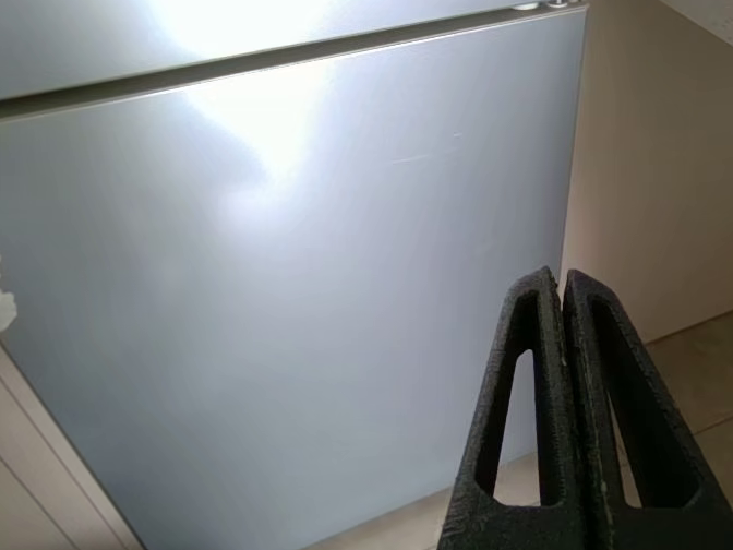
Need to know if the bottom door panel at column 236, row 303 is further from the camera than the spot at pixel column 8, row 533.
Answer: No.
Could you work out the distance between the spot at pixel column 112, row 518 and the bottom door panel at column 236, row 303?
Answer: 45.6 cm.
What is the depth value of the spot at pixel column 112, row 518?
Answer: 102.8 cm.
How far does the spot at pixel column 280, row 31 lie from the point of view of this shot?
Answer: 60.9 cm.
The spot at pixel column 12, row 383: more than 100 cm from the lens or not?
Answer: No.
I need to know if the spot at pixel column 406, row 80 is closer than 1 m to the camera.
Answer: Yes.
